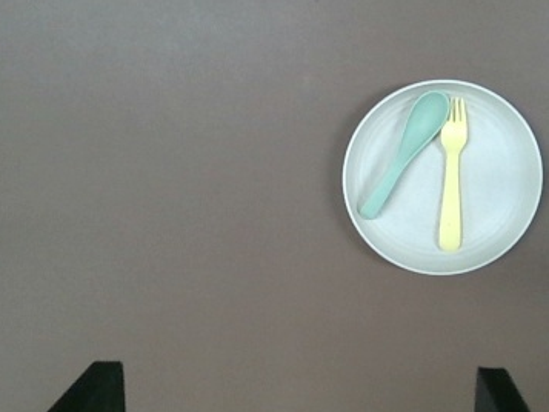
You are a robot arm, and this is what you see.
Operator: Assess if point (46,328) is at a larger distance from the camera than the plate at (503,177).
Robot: Yes
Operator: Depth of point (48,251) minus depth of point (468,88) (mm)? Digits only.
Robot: 112
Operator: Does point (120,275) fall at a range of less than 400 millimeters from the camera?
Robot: No
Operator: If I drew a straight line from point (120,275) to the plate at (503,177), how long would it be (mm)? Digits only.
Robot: 426
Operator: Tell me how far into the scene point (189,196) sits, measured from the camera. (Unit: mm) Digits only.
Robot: 651
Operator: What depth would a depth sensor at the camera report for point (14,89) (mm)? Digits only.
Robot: 655
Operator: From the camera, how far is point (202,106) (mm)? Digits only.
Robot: 629
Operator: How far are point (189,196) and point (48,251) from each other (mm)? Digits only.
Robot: 173
